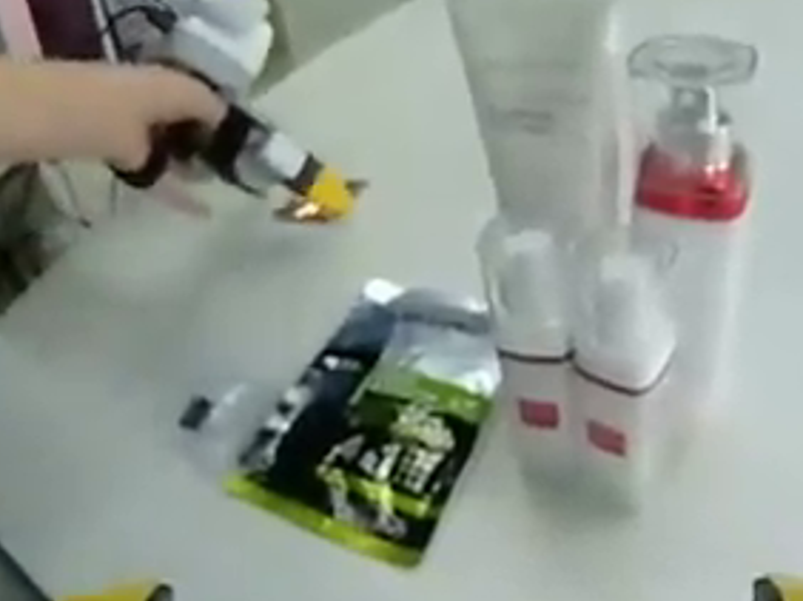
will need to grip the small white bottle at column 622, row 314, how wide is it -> ~1.1 inches
